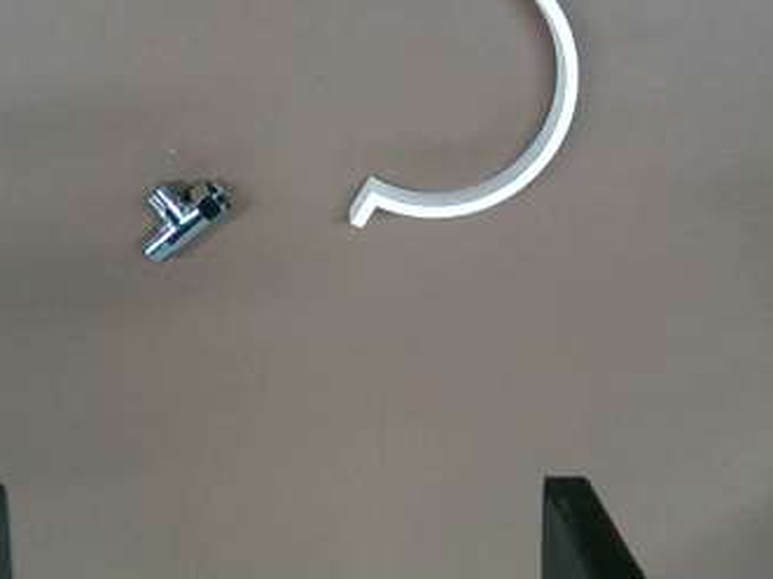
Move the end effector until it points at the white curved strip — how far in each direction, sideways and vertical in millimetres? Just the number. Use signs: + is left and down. [-35, -7]
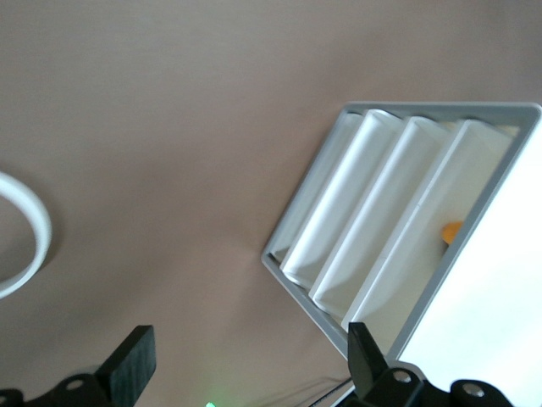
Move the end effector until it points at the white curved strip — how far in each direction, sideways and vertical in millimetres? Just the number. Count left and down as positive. [+281, -63]
